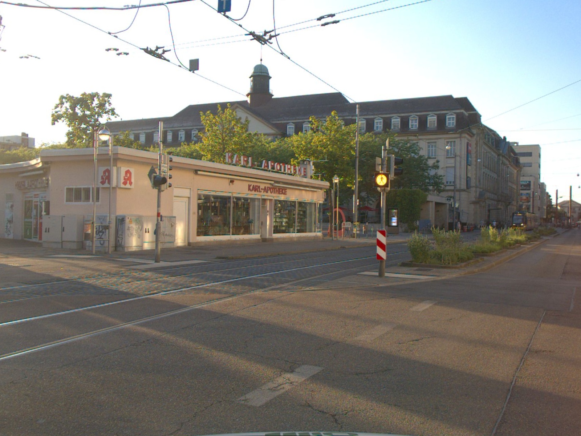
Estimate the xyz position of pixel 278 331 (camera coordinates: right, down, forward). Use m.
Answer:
(-0.15, 1.38, 7.52)

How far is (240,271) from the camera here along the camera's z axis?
599 inches

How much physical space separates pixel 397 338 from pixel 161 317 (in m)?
3.21

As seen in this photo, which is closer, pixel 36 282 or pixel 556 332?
pixel 556 332

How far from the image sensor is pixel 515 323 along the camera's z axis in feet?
28.3

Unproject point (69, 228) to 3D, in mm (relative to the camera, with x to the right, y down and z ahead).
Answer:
(-9264, 421, 24392)

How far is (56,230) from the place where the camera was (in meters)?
24.7

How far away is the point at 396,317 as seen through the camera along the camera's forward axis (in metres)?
8.82

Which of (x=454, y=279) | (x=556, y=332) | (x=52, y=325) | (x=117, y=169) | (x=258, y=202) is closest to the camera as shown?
(x=52, y=325)

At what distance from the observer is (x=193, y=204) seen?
28465 mm

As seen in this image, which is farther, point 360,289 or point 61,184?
point 61,184

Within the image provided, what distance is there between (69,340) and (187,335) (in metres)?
1.32

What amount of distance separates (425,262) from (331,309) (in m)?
9.92

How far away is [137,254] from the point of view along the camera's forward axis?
2059 cm

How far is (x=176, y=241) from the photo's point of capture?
26.9 meters

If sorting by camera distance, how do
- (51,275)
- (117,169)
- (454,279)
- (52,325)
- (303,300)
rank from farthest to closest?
(117,169)
(454,279)
(51,275)
(303,300)
(52,325)

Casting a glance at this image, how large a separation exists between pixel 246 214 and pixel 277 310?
86.3 feet

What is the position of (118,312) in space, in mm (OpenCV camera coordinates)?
(-2498, 1309, 8502)

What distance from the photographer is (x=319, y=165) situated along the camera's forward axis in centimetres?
4799

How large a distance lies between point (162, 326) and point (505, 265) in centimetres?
1568

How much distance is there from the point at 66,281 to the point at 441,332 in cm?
813

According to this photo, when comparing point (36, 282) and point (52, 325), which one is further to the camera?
point (36, 282)

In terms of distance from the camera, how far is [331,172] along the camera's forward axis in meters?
49.1
